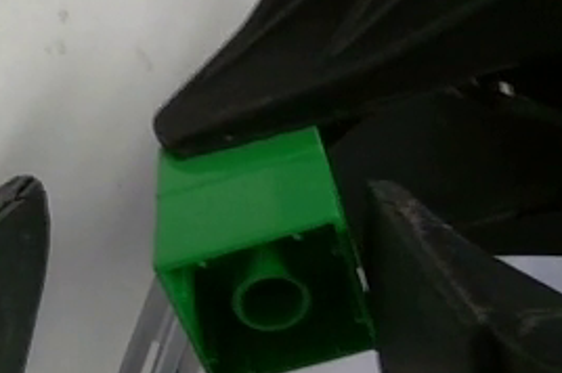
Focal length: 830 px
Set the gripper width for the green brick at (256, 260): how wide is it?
I'd estimate 0.032m.
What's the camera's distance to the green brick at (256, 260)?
Maybe 0.139m.
